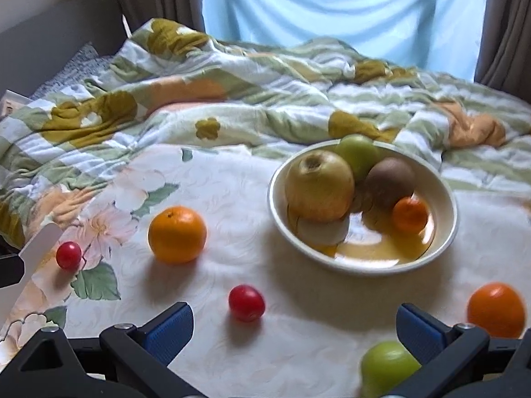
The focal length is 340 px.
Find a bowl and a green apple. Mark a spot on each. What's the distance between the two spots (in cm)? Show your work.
Bowl: pixel (432, 187), depth ≈ 36.1 cm
Green apple: pixel (356, 148), depth ≈ 36.3 cm
Offset across the image ≈ 9.8 cm
Depth offset = 36.3 − 36.1 = 0.2 cm
Distance = √(offset across the image² + depth offset²) = √(9.8² + 0.2²) = 9.8 cm
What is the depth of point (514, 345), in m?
0.077
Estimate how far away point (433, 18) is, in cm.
118.1
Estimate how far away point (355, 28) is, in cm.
131.7
